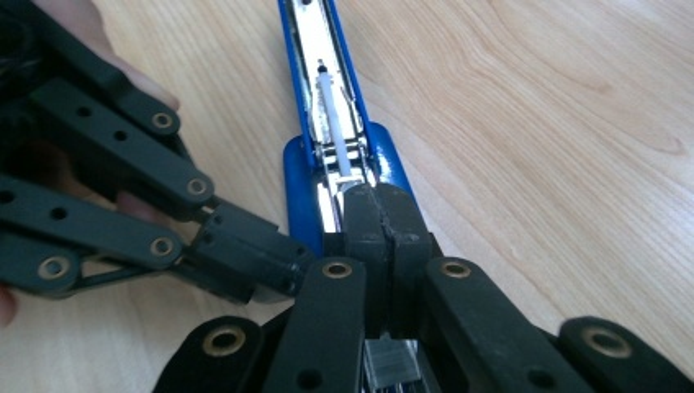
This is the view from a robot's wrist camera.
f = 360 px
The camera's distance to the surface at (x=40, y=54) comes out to 8 cm.
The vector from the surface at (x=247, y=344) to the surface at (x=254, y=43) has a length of 18 cm.
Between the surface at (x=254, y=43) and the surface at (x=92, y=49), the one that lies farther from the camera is the surface at (x=254, y=43).
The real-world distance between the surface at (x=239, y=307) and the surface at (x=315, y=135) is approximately 7 cm.
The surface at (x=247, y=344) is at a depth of 6 cm.
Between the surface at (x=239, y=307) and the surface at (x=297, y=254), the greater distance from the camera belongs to the surface at (x=239, y=307).
